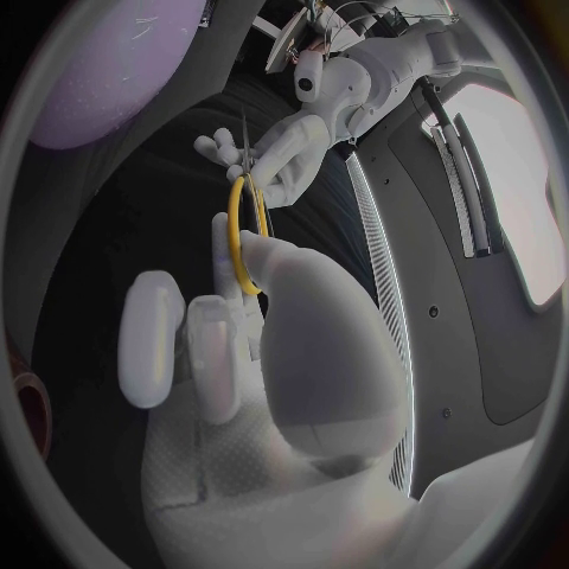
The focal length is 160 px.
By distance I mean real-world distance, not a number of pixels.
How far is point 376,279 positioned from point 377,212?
685 millimetres

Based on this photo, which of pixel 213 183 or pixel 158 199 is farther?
pixel 213 183

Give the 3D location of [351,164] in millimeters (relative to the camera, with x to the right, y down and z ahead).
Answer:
(1214, -1636, 2265)

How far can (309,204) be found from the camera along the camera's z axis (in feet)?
3.78

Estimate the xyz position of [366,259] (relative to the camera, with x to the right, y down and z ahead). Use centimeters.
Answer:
(91.3, -21.2, 152.5)

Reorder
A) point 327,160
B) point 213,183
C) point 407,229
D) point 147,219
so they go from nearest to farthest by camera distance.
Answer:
point 147,219, point 213,183, point 407,229, point 327,160

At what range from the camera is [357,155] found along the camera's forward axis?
2.17 m

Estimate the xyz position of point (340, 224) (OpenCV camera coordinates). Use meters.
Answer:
(0.564, -0.442, 1.378)

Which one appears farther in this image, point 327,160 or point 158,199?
point 327,160

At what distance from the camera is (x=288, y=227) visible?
93.0 centimetres

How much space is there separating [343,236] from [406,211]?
31.32 inches

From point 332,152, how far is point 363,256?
1603 millimetres

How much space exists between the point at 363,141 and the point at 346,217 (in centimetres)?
168.2

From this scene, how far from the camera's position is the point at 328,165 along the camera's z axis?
175.7 cm

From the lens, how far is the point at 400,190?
1386mm

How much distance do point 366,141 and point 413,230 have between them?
1.70 metres

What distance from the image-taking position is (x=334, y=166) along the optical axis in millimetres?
1898

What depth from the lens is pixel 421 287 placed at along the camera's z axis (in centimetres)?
103.7

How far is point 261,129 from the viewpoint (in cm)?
113.7

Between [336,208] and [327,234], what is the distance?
0.42 m

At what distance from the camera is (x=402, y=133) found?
1399mm

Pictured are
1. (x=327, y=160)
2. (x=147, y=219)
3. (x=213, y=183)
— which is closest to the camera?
(x=147, y=219)
